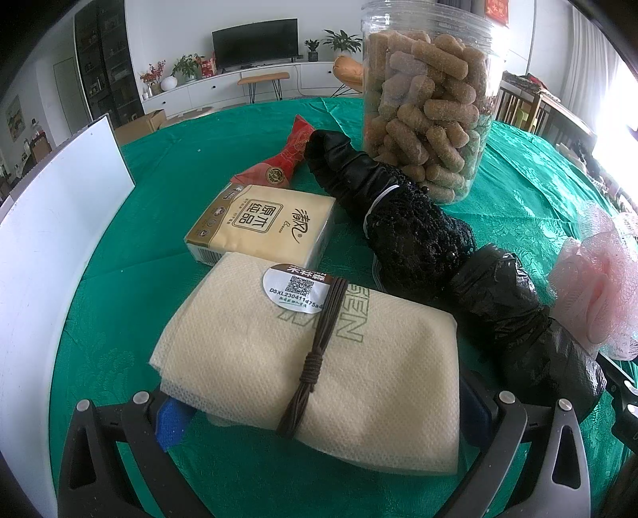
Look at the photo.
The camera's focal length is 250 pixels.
1. Could you estimate how far the surface at [347, 73] is from the camera in centimeters? Return JSON.
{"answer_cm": 134.2}
2. In terms of distance from the camera, by what margin does the surface at [177, 139] exceed the surface at [189, 319] in centimeters? Return JSON.
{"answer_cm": 21.2}
3. Let me know the depth of the surface at [203, 104]. Give it in centimeters. Return JSON.
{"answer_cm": 198.6}
4. So how far away from us is the surface at [268, 116] in this picture in centimeters? Return JSON.
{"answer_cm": 31.2}
